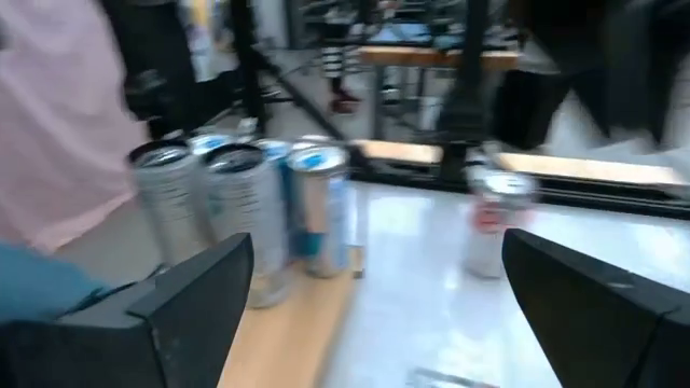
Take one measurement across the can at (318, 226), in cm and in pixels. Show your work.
Physical span ≈ 13.1 cm
Edges: (318, 147), (318, 276)
Span in the image = 276 − 147 = 129 px
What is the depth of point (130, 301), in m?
0.064
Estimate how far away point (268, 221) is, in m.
0.301
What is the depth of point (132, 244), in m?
1.657
